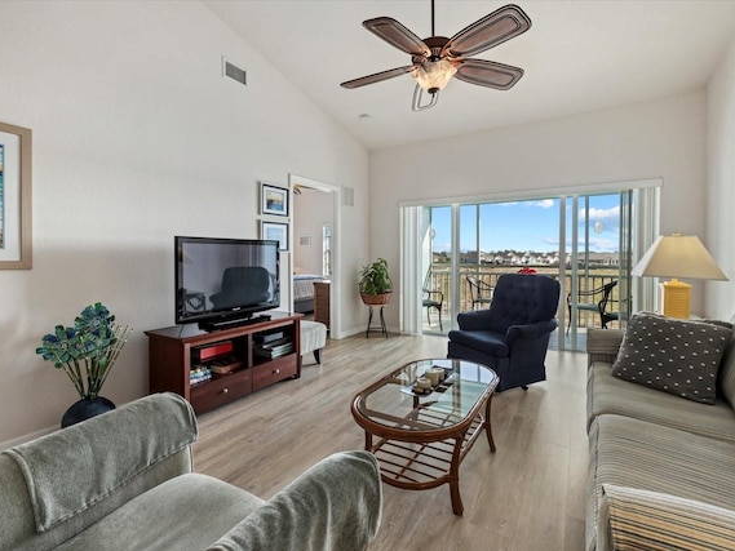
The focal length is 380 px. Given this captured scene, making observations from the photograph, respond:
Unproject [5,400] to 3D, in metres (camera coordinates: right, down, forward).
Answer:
(-2.24, 0.77, 2.35)

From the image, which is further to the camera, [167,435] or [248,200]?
[248,200]

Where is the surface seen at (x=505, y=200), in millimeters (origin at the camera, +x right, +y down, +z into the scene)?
(1797, -976, 4995)

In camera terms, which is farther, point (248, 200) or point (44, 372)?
point (248, 200)

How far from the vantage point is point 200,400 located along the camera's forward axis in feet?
9.36

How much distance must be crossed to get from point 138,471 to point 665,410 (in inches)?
86.0

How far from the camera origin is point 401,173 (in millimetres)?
5703

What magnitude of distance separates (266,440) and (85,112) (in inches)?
102

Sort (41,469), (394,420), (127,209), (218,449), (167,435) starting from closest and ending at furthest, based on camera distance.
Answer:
1. (41,469)
2. (167,435)
3. (394,420)
4. (218,449)
5. (127,209)

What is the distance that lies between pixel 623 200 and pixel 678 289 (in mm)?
1955

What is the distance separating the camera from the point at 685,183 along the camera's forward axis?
4028 mm

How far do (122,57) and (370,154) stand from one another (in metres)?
3.64

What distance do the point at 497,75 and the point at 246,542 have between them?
2.93m

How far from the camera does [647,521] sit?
75 centimetres

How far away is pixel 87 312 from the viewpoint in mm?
2361

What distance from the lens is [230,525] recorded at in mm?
1061

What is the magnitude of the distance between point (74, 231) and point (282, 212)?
2.06m

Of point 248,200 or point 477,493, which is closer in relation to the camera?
point 477,493

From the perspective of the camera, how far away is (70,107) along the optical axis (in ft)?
8.47

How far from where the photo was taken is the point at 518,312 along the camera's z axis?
364 cm

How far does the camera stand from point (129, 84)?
9.56ft

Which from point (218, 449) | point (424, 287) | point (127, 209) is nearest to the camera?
point (218, 449)

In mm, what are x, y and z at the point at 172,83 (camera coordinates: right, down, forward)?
(-1642, -1621, 3210)
